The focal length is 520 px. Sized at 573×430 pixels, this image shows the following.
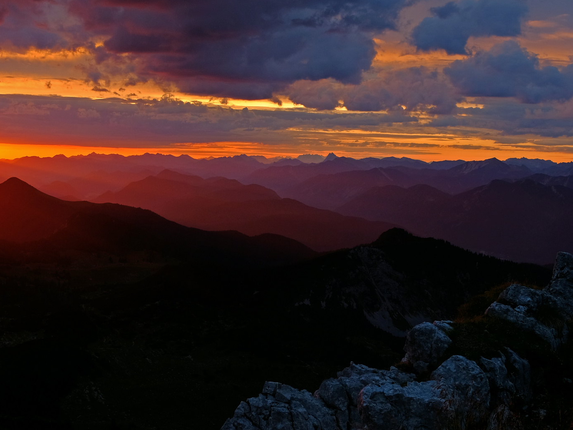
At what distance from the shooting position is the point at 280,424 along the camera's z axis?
2369 cm

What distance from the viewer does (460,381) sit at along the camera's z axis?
20.5m

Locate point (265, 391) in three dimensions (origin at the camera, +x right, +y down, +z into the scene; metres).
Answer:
(-1.01, 8.87, 26.34)

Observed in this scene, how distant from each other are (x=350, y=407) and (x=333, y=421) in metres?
0.97

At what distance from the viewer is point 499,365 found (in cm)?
2135

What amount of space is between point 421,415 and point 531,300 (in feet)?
36.2

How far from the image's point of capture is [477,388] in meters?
20.3

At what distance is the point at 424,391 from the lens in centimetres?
1976

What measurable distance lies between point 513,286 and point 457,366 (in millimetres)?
8332

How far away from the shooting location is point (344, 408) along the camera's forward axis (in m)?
22.9

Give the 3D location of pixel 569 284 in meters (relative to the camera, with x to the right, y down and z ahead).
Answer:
(15.11, 3.73, 27.91)

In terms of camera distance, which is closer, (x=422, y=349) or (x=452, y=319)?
(x=422, y=349)

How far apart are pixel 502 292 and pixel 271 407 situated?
1351cm

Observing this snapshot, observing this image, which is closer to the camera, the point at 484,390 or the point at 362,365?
the point at 484,390

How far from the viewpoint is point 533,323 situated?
2437 cm

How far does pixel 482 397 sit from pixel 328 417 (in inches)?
263

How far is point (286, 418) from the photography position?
23.7 metres

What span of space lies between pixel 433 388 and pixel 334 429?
4953mm

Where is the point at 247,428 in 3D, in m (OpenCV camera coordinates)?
(-1.80, 10.04, 24.60)

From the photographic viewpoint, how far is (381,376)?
23138mm
